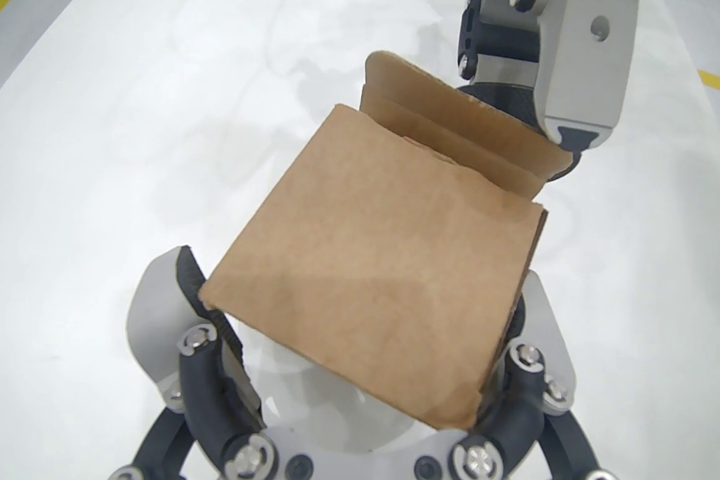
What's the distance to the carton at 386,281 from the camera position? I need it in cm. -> 8.6
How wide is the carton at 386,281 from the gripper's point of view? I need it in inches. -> 3.3
